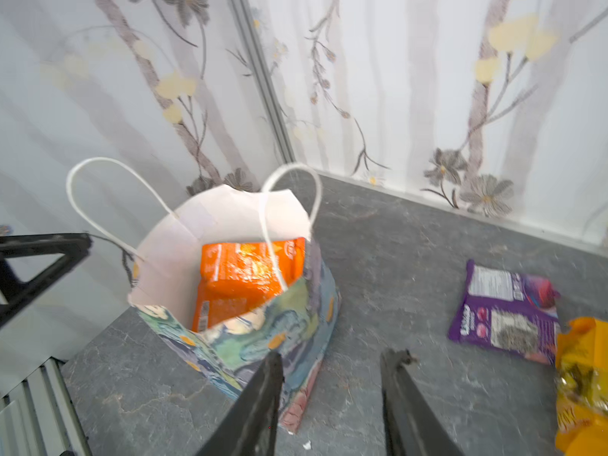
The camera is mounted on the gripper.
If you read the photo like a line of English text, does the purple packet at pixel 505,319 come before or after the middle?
After
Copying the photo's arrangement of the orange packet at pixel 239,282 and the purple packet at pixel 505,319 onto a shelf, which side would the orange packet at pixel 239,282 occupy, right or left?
Left
